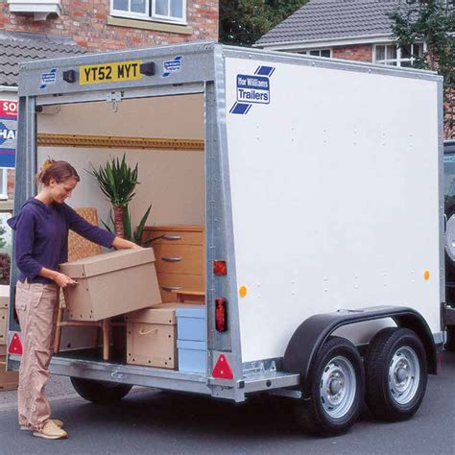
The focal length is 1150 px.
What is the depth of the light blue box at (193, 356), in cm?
768.4
